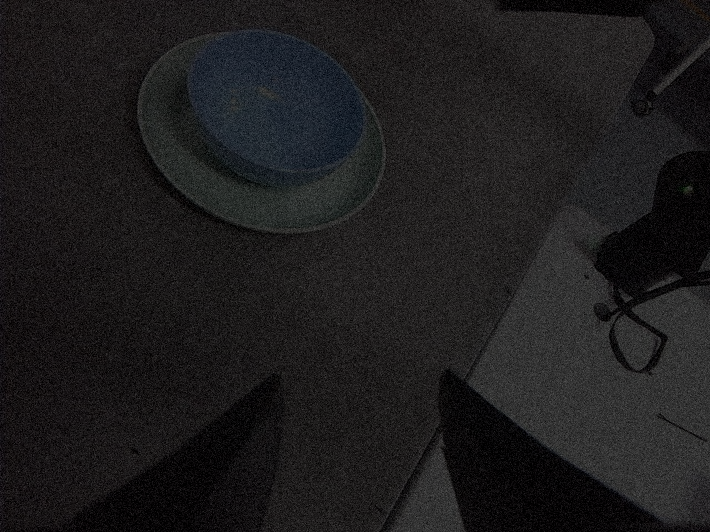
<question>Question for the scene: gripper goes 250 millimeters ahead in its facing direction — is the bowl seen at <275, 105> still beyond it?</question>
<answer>Yes.</answer>
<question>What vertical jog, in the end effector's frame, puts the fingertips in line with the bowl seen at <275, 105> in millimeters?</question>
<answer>48 millimeters up.</answer>
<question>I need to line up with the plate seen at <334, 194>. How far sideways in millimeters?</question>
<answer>25 millimeters to the left.</answer>
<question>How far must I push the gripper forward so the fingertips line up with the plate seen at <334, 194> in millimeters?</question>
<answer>314 millimeters.</answer>
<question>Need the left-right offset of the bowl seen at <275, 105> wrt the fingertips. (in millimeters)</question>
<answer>78 millimeters to the left.</answer>
